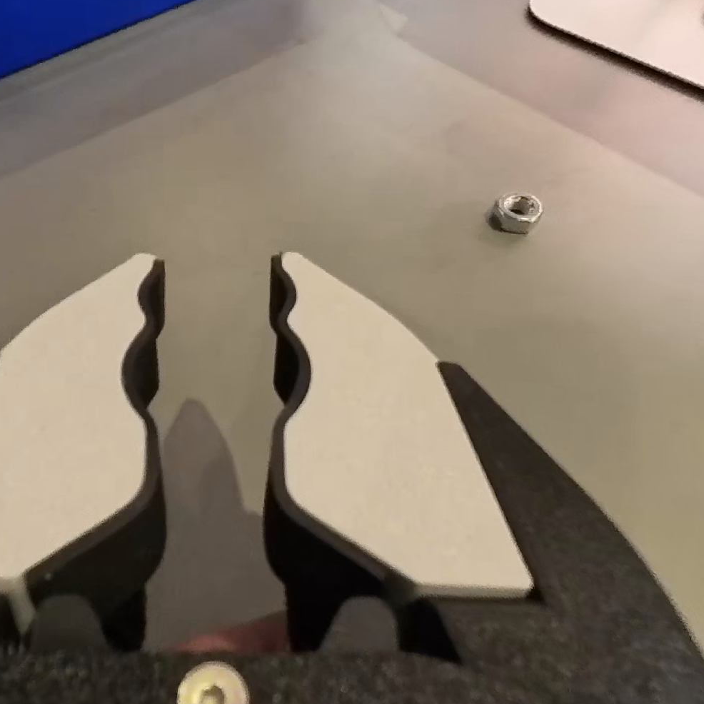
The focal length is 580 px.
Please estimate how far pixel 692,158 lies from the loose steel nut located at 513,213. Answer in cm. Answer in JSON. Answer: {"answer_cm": 9.3}
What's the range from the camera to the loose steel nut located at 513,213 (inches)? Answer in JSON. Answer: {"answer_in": 10.0}
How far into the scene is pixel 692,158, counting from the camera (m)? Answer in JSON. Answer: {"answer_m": 0.288}
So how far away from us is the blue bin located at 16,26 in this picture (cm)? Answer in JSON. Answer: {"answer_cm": 28.1}
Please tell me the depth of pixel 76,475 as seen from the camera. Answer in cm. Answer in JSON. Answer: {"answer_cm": 6.9}
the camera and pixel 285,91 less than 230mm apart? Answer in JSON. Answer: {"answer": false}
